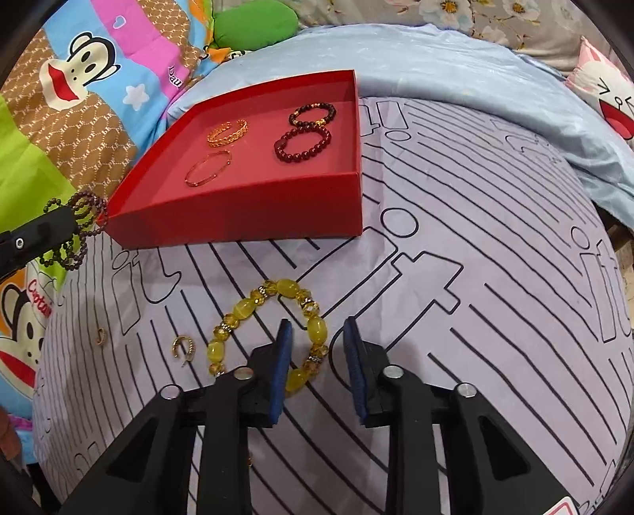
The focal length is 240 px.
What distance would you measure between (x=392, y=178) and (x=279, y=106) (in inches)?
8.51

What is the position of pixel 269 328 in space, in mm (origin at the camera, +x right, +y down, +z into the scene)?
(-28, 35, 134)

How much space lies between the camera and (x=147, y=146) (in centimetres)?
35.2

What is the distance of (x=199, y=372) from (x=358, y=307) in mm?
103

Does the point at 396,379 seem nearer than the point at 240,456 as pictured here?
No

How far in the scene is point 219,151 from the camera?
9.92 inches

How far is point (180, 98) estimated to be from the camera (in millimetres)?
378

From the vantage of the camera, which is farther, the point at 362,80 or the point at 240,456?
the point at 362,80

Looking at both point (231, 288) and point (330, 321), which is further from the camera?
point (231, 288)

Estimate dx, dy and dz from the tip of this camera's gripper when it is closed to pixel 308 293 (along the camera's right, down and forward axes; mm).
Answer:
(-6, -21, 12)

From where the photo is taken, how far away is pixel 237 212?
0.141m

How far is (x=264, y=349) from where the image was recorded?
96 millimetres

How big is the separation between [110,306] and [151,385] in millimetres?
101

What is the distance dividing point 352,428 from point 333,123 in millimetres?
276

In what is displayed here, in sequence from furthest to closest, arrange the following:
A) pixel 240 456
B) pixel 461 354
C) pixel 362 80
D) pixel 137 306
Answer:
pixel 362 80
pixel 137 306
pixel 461 354
pixel 240 456

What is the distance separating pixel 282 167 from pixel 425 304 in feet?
0.551

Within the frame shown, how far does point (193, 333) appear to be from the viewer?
0.141 metres

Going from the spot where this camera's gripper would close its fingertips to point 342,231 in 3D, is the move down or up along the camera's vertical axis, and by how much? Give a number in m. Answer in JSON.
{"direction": "up", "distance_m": 0.058}

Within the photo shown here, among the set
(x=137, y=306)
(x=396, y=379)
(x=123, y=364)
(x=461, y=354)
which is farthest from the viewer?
(x=137, y=306)

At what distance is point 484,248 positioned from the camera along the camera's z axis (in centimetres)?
13.3

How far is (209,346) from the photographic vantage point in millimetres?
131

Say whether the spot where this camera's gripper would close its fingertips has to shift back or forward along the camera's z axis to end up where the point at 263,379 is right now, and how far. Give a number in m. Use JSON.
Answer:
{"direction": "back", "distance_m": 0.051}

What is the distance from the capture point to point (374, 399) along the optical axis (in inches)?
2.75

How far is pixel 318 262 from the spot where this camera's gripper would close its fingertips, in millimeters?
44

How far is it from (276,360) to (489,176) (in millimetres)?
215

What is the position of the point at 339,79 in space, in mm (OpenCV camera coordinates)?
(27, -238, 245)

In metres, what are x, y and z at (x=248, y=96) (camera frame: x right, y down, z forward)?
(-0.096, -0.237, 0.271)
